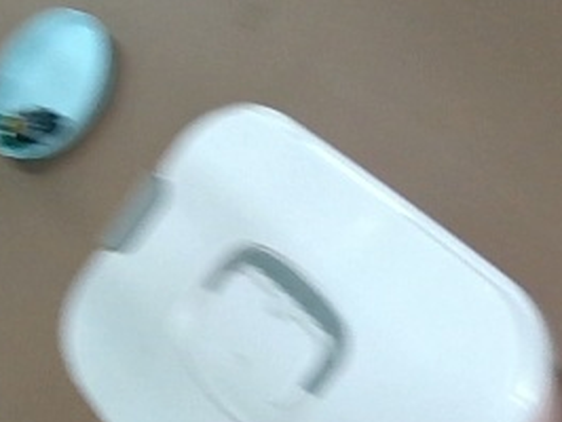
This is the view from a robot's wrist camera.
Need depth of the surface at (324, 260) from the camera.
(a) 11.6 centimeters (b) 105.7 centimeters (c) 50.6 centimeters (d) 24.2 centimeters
c
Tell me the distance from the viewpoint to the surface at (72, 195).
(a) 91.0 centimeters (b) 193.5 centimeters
a
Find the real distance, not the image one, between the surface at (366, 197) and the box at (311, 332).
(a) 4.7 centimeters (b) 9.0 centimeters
b
